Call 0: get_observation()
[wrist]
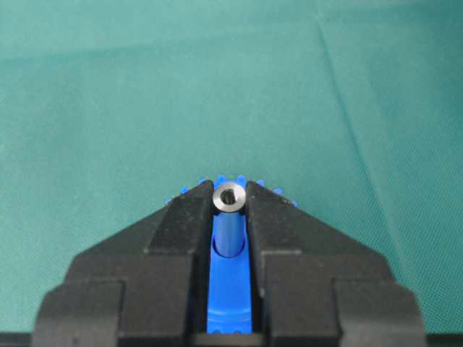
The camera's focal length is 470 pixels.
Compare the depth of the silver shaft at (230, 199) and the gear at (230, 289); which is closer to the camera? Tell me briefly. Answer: The silver shaft, I think.
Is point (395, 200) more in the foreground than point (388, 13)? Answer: yes
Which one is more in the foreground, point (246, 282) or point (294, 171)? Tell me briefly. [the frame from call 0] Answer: Should be point (246, 282).
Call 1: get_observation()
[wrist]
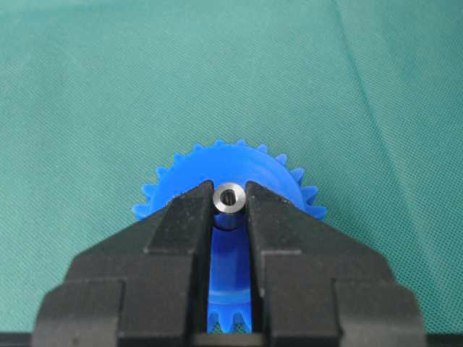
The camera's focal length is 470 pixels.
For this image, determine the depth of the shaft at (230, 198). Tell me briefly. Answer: Approximately 14.7 cm.
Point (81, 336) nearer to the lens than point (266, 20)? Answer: yes
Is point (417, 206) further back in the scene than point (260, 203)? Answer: yes
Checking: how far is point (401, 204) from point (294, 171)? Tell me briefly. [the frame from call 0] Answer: Looks like 6.0 cm.
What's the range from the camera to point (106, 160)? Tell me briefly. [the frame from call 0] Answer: It's roughly 26.8 cm from the lens.
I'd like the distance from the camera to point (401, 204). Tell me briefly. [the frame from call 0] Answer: Roughly 25.1 cm from the viewpoint.
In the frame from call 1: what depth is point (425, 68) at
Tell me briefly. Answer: That's 25.1 cm.
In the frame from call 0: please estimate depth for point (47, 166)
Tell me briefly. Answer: Depth: 26.7 cm.
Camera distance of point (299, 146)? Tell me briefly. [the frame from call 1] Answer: 23.3 cm or so.
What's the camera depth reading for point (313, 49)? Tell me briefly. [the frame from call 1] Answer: Depth: 25.8 cm.
